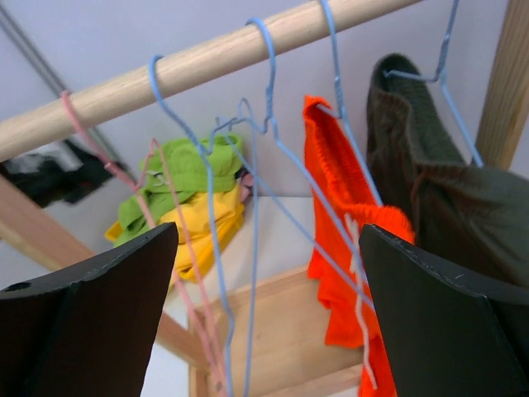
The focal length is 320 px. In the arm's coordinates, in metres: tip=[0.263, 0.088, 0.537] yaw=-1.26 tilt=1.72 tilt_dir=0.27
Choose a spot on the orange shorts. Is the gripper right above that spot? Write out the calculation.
Orange shorts: at (339, 182)
Going straight down, the gripper lands: below the picture
Error right in the picture ≈ 0.054 m
Error up in the picture ≈ 0.163 m
Picture right, in the arm's axes = (cos(yaw), sin(yaw)) = (cos(-1.26), sin(-1.26)) = (0.306, -0.952)
Picture up, in the arm's axes = (-sin(yaw), cos(yaw)) = (0.952, 0.306)
Move = error right × picture right + error up × picture up = 0.054 × (0.306, -0.952) + 0.163 × (0.952, 0.306) = (0.172, -0.002) m
New position = tip + move = (0.263, 0.088) + (0.172, -0.002) = (0.435, 0.086) m
Distance to move = √(0.172² + (-0.002)²) = 0.172 m
Lined up (within 0.02 m)? 0.172 ≥ 0.02, so no
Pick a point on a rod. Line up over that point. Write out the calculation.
Rod: at (207, 62)
Going straight down, the gripper lands: below the picture
Error right in the picture ≈ -0.027 m
Error up in the picture ≈ 0.142 m
Picture right, in the arm's axes = (cos(yaw), sin(yaw)) = (cos(-1.26), sin(-1.26)) = (0.306, -0.952)
Picture up, in the arm's axes = (-sin(yaw), cos(yaw)) = (0.952, 0.306)
Move = error right × picture right + error up × picture up = -0.027 × (0.306, -0.952) + 0.142 × (0.952, 0.306) = (0.127, 0.069) m
New position = tip + move = (0.263, 0.088) + (0.127, 0.069) = (0.390, 0.157) m
Distance to move = √(0.127² + 0.069²) = 0.145 m
Lined up already (within 0.02 m)? 0.145 ≥ 0.02, so no
